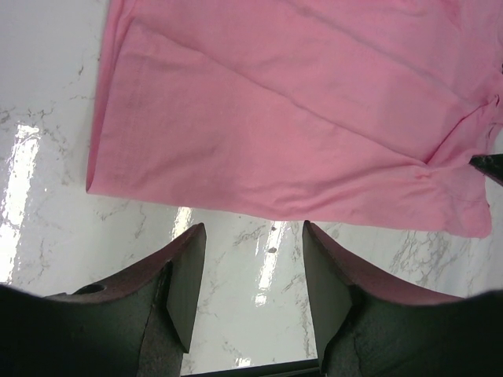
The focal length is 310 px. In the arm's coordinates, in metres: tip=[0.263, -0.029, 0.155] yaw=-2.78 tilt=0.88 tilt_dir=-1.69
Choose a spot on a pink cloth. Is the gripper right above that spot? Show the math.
Pink cloth: at (334, 110)
Spot straight below the gripper: (174, 193)
Offset right in the image: about 0.186 m
Offset up in the image: about 0.084 m
Image right, in the arm's axes = (cos(yaw), sin(yaw)) = (cos(-2.78), sin(-2.78)) = (-0.935, -0.354)
Image up, in the arm's axes = (-sin(yaw), cos(yaw)) = (0.354, -0.935)
Move = offset right * image right + offset up * image up = 0.186 * (-0.935, -0.354) + 0.084 * (0.354, -0.935) = (-0.144, -0.144) m
Target = tip + move = (0.263, -0.029) + (-0.144, -0.144) = (0.119, -0.173) m
Length of the move = sqrt((-0.144)^2 + (-0.144)^2) = 0.204 m
Lined up (within 0.02 m)? 0.204 >= 0.02, so no
